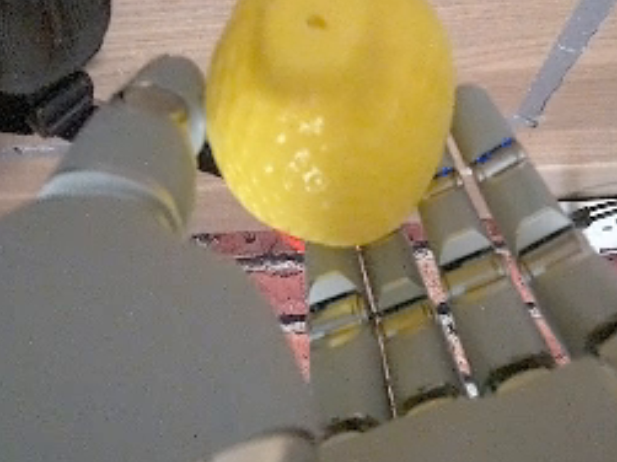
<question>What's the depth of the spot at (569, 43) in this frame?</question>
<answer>It's 10.8 in away.</answer>
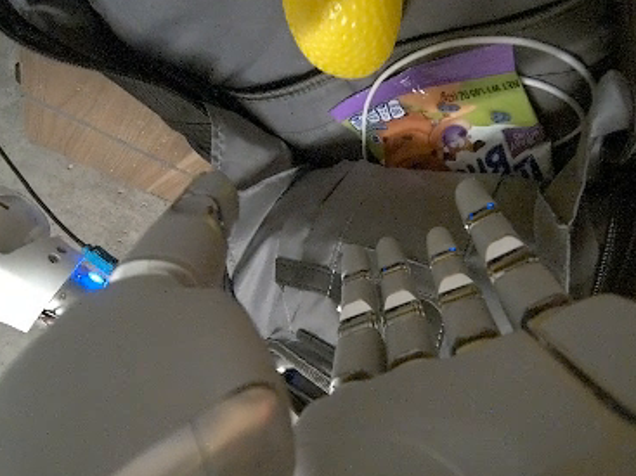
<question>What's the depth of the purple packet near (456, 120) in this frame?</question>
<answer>It's 11.1 in away.</answer>
